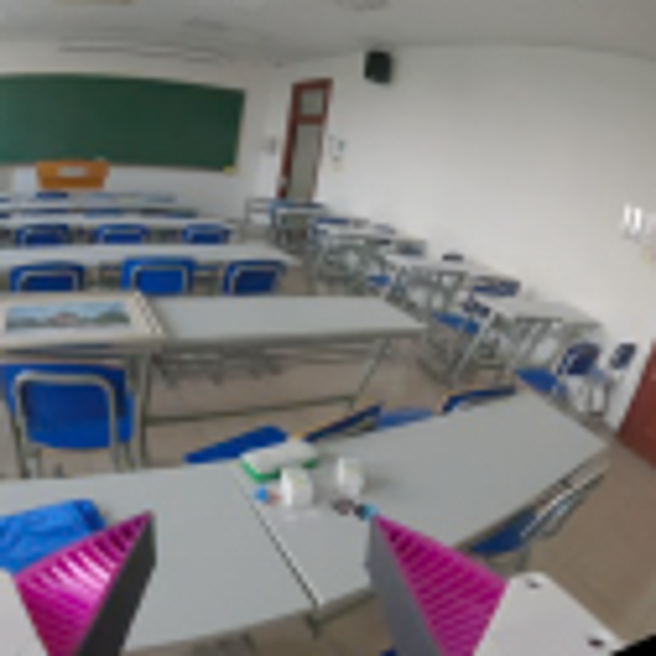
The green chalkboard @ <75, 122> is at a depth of 5.66 meters.
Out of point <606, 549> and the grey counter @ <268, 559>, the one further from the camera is point <606, 549>.
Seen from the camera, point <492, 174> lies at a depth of 4.43 meters.
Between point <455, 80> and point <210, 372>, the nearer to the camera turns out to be point <210, 372>.
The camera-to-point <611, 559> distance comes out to 1.92 meters.
